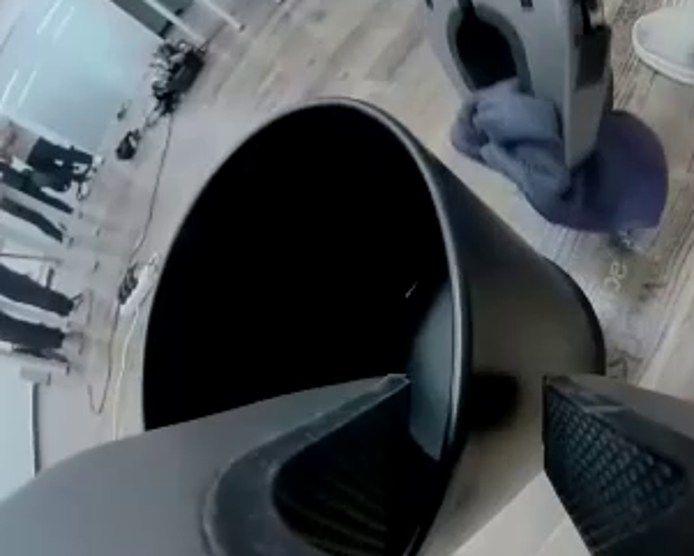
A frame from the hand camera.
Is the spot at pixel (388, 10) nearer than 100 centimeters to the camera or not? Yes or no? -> Yes
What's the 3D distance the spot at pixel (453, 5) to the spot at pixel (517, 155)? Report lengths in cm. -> 7.7 centimeters
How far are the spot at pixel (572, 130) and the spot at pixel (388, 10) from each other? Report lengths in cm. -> 72.9 centimeters
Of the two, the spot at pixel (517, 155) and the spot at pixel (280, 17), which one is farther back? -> The spot at pixel (280, 17)
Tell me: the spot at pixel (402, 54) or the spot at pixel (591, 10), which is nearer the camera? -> The spot at pixel (591, 10)
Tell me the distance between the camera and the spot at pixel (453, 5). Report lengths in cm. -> 12.1 centimeters
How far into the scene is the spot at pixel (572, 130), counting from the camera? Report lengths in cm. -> 10.9 centimeters
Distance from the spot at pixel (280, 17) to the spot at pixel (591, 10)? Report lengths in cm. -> 135.8 centimeters
